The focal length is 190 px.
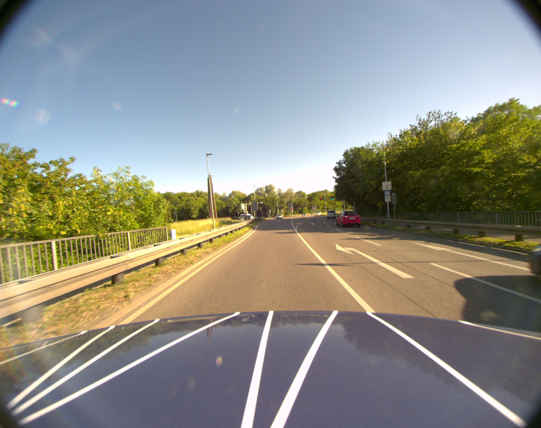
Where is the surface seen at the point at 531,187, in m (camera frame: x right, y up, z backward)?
(14.28, 1.56, -10.43)

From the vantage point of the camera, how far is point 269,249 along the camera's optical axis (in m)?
8.89

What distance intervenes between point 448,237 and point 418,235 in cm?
194

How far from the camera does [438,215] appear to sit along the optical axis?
1573 cm

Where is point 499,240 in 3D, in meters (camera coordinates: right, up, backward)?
(10.36, -1.09, -8.64)

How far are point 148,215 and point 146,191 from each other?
1139 mm

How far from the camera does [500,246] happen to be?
734cm

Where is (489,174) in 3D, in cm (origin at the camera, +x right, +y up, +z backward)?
(1514, 287, -1319)

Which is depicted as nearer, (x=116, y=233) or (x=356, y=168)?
(x=116, y=233)

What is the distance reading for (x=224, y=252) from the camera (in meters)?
8.43

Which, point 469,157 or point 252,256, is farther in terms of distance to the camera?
point 469,157

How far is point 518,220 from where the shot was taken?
1096 centimetres

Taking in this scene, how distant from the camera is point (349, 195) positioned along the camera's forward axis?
32640 mm

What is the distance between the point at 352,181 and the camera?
27.8 m

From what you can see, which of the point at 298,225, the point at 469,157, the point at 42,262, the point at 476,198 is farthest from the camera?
the point at 298,225

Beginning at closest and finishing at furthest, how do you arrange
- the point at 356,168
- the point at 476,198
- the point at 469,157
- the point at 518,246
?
the point at 518,246
the point at 476,198
the point at 469,157
the point at 356,168

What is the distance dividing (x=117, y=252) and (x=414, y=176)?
834 inches

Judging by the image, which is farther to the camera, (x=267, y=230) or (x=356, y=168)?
(x=356, y=168)

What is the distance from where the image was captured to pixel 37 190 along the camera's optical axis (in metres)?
9.18

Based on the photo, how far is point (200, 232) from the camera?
885 inches

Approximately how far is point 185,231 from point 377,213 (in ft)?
96.5

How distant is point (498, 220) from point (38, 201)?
932 inches

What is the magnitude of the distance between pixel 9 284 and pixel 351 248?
1065 centimetres
